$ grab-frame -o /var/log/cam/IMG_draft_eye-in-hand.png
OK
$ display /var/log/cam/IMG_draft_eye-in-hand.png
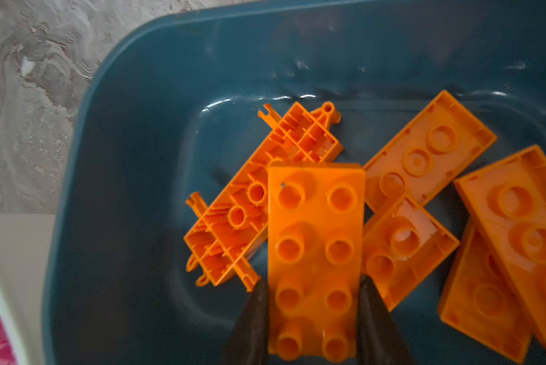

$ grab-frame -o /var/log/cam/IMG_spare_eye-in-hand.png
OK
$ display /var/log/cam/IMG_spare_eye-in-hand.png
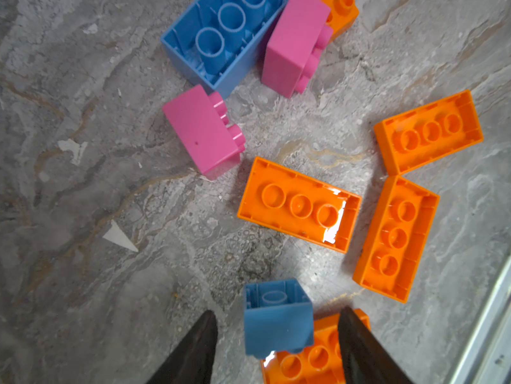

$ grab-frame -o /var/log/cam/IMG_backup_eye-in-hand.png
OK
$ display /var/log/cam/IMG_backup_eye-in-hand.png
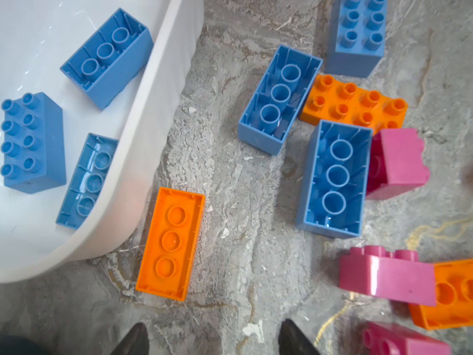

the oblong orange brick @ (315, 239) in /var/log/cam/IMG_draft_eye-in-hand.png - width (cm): 3.0
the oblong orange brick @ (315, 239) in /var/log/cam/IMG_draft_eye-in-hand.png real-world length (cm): 5.9
